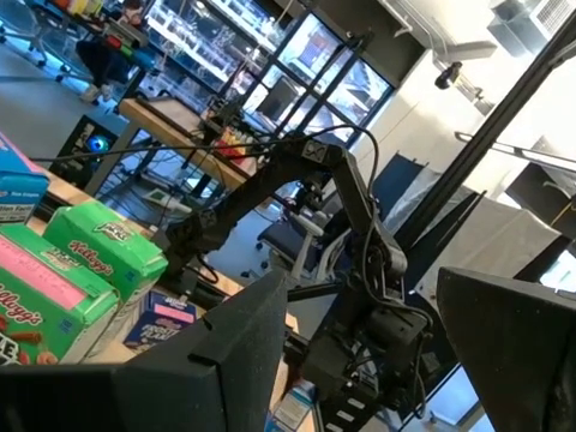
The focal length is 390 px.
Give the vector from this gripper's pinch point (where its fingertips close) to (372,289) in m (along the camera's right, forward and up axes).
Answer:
(0.098, 0.425, -0.083)

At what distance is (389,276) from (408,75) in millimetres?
5089

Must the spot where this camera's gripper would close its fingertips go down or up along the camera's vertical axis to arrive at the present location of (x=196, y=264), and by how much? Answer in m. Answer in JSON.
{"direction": "down", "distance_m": 0.078}

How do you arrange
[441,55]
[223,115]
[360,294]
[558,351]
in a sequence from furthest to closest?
[441,55], [223,115], [360,294], [558,351]

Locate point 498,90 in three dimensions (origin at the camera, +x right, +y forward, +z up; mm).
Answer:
(2652, 4652, 1584)

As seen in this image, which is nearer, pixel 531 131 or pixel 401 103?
pixel 531 131

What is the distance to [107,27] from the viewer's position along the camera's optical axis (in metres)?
3.750

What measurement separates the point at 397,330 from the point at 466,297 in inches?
17.75

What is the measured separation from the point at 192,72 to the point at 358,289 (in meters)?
4.227

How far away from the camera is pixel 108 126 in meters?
2.424

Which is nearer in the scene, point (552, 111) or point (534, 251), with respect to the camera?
point (534, 251)

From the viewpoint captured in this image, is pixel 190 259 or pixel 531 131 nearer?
pixel 190 259

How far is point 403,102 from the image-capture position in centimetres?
499.9

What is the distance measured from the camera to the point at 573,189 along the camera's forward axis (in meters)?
4.381

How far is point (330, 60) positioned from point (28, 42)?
3.012 m

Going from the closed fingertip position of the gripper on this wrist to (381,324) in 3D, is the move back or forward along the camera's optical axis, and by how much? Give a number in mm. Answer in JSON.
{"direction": "forward", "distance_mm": 399}

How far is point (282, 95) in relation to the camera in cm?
395.2

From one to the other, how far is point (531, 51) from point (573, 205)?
89.33 inches

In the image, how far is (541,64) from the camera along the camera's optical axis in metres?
0.726

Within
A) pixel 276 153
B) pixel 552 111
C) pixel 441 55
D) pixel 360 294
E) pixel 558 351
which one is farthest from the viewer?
pixel 441 55

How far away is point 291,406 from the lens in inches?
21.32

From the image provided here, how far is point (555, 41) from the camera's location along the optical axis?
72.6 centimetres

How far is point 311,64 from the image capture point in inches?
185.30

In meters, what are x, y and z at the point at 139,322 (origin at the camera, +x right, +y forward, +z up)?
(-0.185, 0.506, -0.134)

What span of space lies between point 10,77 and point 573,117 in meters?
4.908

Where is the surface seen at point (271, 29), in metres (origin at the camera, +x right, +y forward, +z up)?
(-0.177, 4.465, 2.126)

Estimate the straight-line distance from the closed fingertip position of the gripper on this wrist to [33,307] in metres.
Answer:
0.184
